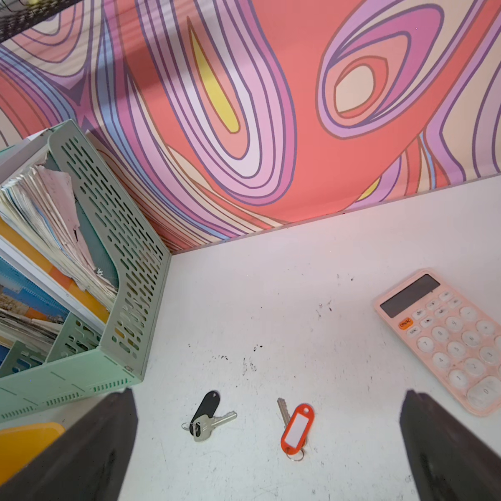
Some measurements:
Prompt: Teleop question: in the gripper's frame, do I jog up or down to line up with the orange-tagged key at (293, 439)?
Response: For pointing at the orange-tagged key at (293, 439), the required vertical shift in the gripper's own frame is down.

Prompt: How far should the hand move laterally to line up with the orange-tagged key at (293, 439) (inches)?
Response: It comes to 0.8in right.

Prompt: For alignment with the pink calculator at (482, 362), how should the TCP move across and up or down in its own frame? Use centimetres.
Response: Aligning the claw with the pink calculator at (482, 362) in the gripper frame takes 21.0cm right and 13.2cm down.

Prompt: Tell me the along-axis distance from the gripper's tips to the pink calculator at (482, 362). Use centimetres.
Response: 14.4cm in the pointing direction.

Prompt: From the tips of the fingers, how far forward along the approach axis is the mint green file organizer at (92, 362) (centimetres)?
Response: The mint green file organizer at (92, 362) is 20.2cm ahead.

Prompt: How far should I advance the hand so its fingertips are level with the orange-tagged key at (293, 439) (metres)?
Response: 0.119m ahead.

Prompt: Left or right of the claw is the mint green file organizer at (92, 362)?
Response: Left for the mint green file organizer at (92, 362).

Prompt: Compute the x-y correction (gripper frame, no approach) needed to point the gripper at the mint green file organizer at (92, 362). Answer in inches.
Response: To line the gripper up with the mint green file organizer at (92, 362) in its own frame, it should move 9.3in left and 7.8in down.

